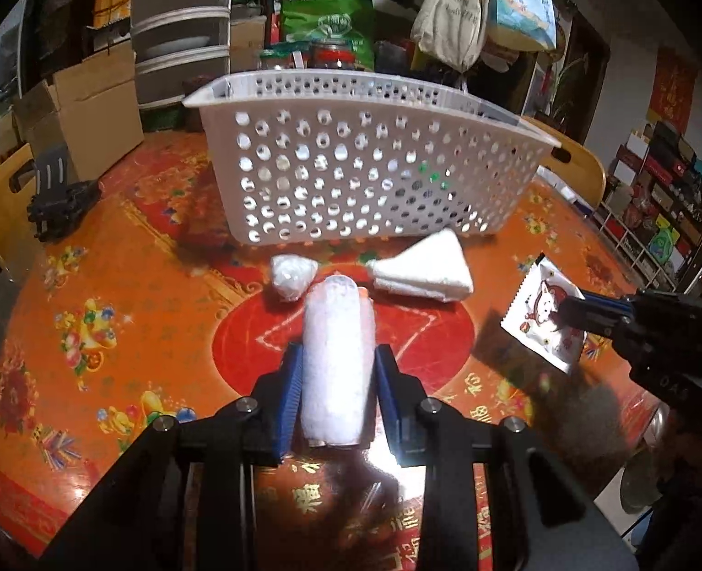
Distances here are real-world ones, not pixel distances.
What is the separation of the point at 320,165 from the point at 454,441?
0.16 m

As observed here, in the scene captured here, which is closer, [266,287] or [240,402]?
[240,402]

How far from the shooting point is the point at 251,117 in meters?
0.13

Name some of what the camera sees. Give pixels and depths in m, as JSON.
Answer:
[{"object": "small white wrapped ball", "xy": [291, 275], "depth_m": 0.171}, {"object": "round table", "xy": [117, 273], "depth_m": 0.182}, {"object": "white perforated basket", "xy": [369, 159], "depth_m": 0.164}, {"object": "folded white towel", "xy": [426, 271], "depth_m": 0.189}, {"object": "white rolled cloth", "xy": [337, 351], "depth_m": 0.112}]

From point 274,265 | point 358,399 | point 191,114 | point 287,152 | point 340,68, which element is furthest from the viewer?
point 340,68

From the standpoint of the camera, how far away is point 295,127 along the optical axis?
0.455 feet

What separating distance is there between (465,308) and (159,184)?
0.37 m

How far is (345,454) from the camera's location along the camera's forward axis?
12.9 cm

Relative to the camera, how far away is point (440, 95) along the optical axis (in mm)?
308

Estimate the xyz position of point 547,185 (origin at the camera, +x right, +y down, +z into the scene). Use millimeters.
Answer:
(415, -205, 460)

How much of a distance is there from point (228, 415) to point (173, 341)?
0.12 metres

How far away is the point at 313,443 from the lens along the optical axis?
0.10 m

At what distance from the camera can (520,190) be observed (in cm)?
21.8

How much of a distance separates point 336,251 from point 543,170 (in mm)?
764

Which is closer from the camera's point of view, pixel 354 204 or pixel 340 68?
pixel 354 204

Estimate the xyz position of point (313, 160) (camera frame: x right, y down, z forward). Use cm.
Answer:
(-2.2, -7.6, 15.7)

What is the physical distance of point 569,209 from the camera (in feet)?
1.31

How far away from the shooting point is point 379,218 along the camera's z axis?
0.21 m
